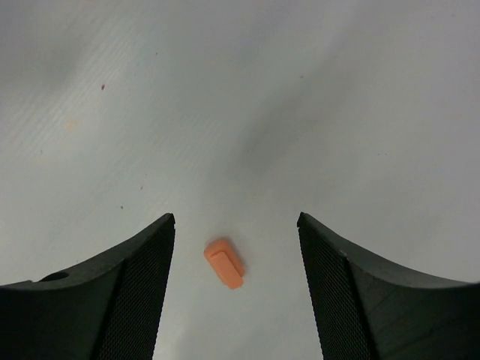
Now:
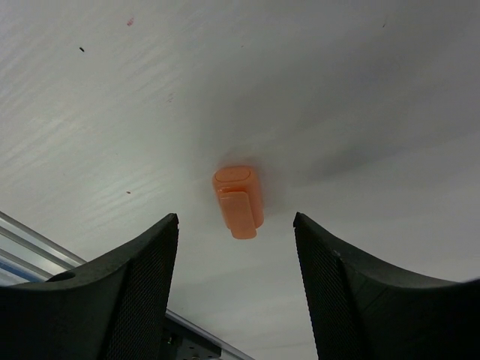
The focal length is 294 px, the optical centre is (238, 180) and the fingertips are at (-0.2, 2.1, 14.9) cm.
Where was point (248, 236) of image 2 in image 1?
[236, 284]
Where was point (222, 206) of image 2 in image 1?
[212, 265]
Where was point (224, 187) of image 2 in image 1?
[211, 253]
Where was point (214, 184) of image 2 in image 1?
[205, 254]
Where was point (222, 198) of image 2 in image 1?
[211, 259]
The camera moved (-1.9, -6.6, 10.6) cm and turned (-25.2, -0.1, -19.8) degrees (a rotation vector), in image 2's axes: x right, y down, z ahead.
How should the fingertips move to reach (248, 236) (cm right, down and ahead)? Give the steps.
Match in image 1: (236, 284)
Lens distortion: small
Corrected for the turn = (236, 284) rotated by (25.2, 0.1, 19.8) degrees = (225, 147)
Disparity in y = 147 - 236 = -89 px
Pixels from centre = 147 - 180 = -33 px
Depth = (focal length * move down - pixels from centre * move ahead) / disparity = (294 * (-6.6) - (-33) * 10.6) / (-89) = (-1940.4 - (-349.8)) / (-89) = -1590.6 / (-89) = 17.9 cm
Right of the camera = (x - centre x) * depth / focal length = (248 - 238) * 17.9 / 294 = 0.6 cm
Down from the camera = (y - centre y) * depth / focal length = (236 - 180) * 17.9 / 294 = 3.4 cm
Offset = (right, down, depth) - fingertips = (0.6, 3.4, 17.9) - (-0.2, 2.1, 14.9) = (0.8, 1.3, 3.0) cm
If I closed now, would that point be between the fingertips? no
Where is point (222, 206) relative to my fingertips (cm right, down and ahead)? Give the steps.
Match in image 1: (212, 265)
Lens distortion: small
Corrected for the turn = (212, 265) rotated by (25.2, 0.1, 19.8) degrees = (209, 122)
Disparity in y = 122 - 206 = -84 px
Pixels from centre = 122 - 180 = -58 px
Depth = (focal length * move down - pixels from centre * move ahead) / disparity = (294 * (-6.6) - (-58) * 10.6) / (-84) = (-1940.4 - (-614.8)) / (-84) = -1325.6 / (-84) = 15.8 cm
Right of the camera = (x - centre x) * depth / focal length = (222 - 238) * 15.8 / 294 = -0.9 cm
Down from the camera = (y - centre y) * depth / focal length = (206 - 180) * 15.8 / 294 = 1.4 cm
Offset = (right, down, depth) - fingertips = (-0.9, 1.4, 15.8) - (-0.2, 2.1, 14.9) = (-0.7, -0.7, 0.9) cm
If I closed now, would that point be between the fingertips? maybe
